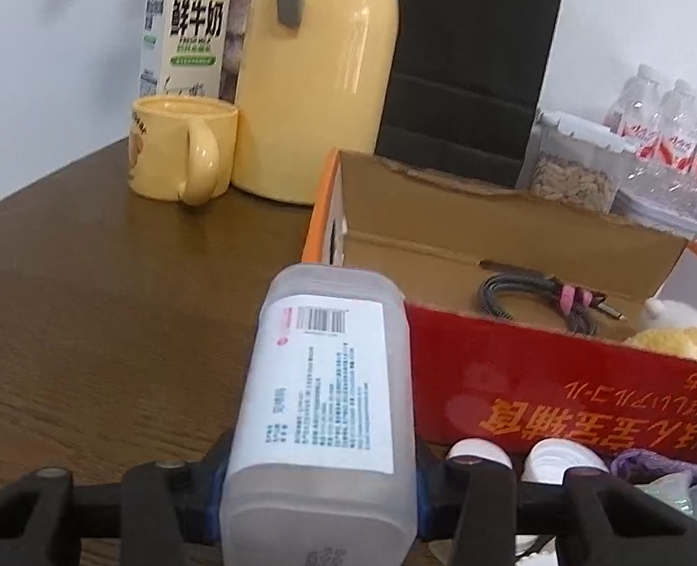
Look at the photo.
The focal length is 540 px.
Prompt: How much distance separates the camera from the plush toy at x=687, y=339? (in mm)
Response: The z-distance from the camera to the plush toy at x=687, y=339 is 268mm.

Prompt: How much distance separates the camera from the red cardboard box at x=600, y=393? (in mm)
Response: The z-distance from the camera to the red cardboard box at x=600, y=393 is 219mm.

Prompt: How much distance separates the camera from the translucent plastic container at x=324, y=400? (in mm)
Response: The z-distance from the camera to the translucent plastic container at x=324, y=400 is 112mm.

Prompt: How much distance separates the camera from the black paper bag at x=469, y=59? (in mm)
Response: The z-distance from the camera to the black paper bag at x=469, y=59 is 551mm.

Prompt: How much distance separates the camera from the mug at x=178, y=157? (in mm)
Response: The z-distance from the camera to the mug at x=178, y=157 is 420mm.

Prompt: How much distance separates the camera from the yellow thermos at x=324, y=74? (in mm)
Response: The z-distance from the camera to the yellow thermos at x=324, y=74 is 438mm.

